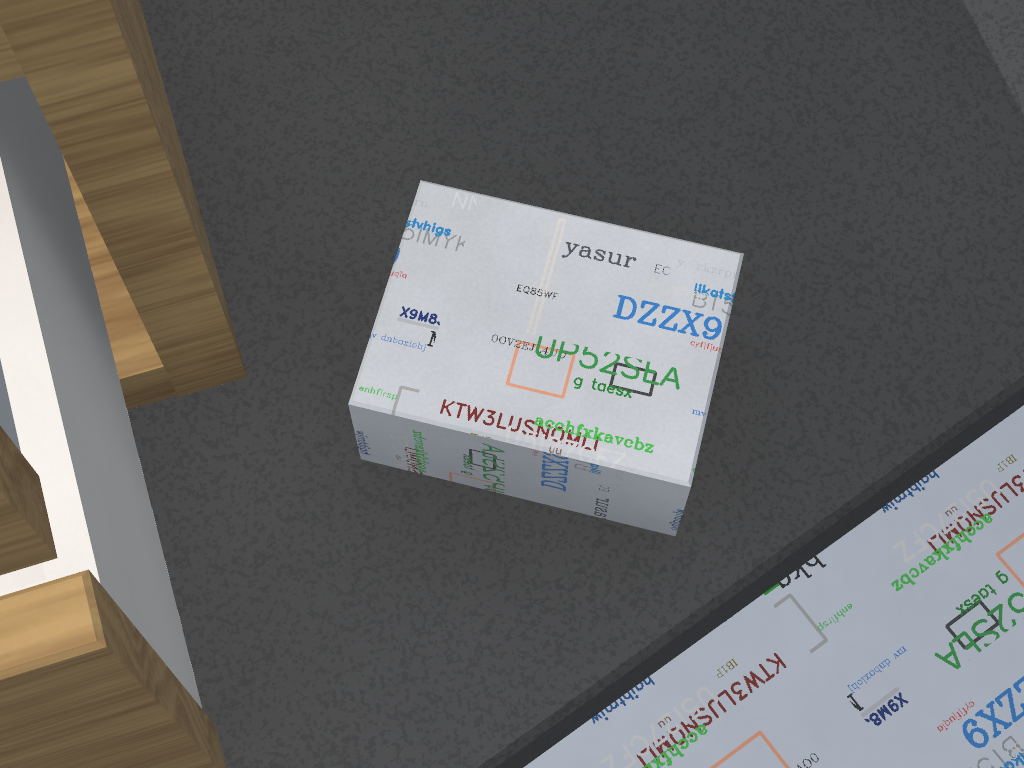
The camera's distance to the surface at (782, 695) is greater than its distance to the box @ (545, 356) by 90.1 cm.
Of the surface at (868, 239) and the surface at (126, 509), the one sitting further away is the surface at (868, 239).
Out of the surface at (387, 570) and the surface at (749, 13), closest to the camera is the surface at (387, 570).
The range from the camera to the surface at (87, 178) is 29.5 cm.
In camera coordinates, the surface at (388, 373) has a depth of 35.1 cm.
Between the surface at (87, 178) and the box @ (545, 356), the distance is 10.8 cm.
